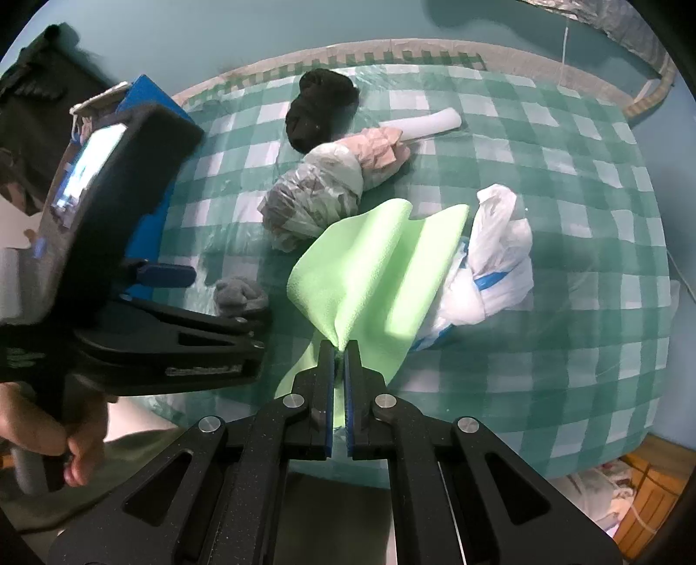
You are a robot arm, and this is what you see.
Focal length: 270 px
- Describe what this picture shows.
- A black two-fingered gripper is at a light green cloth on a table scattered with crumpled bags and bundled fabric, while a hand holds a black device on the left.
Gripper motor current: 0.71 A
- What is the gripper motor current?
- The gripper motor current is 0.71 A.
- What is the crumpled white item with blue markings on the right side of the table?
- A plastic bag
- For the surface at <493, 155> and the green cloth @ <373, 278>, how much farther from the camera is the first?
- Just about 4.7 cm.
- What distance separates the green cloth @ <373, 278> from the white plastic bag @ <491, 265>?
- 6.6 cm or so.
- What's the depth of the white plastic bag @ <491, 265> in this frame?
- I'd estimate 12.8 cm.
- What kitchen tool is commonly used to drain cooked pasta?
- A colander
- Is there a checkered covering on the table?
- Yes, the table has a checkered covering.
